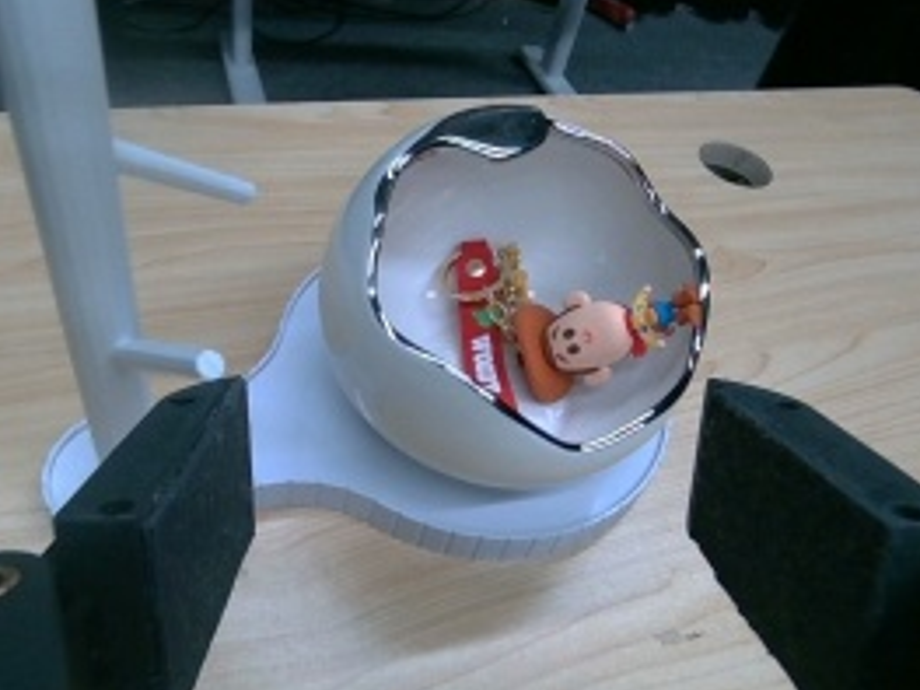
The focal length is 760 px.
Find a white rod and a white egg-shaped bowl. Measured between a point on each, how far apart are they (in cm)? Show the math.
White rod: pixel (33, 40), depth ~ 14.3 cm
White egg-shaped bowl: pixel (540, 204), depth ~ 30.8 cm
Gap across the image ~ 12.6 cm
Depth gap = 30.8 - 14.3 = 16.5 cm
Distance = sqrt(gap across the image**2 + depth gap**2) = sqrt(12.6**2 + 16.5**2) = 20.8 cm
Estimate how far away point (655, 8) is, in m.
2.239
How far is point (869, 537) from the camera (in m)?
0.070
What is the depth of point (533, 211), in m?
0.311
